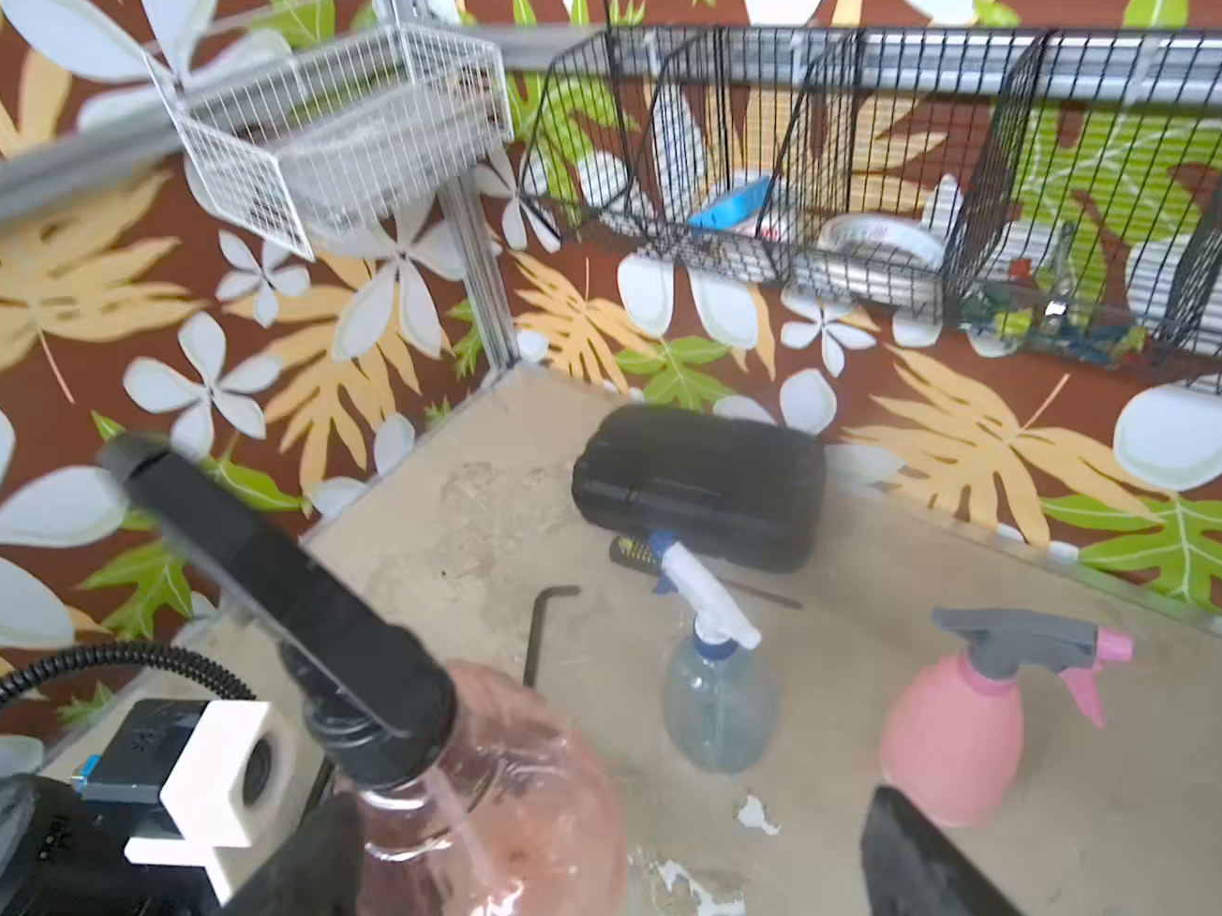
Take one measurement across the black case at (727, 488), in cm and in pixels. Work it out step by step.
Real span ≈ 24.4 cm
Opposite edges: (581, 455), (819, 509)
Apparent span = √((819 − 581)² + (509 − 455)²) = 244 px
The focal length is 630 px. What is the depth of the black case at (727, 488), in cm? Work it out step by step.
Distance from the camera = focal length × real span / apparent span = 630 × 24.4 / 244 = 63.0 cm
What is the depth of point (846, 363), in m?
0.64
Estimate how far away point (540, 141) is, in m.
0.69
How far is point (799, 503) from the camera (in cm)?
58.8
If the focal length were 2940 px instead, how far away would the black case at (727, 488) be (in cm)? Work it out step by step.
Distance from the camera = focal length × real span / apparent span = 2940 × 24.4 / 244 = 294.0 cm
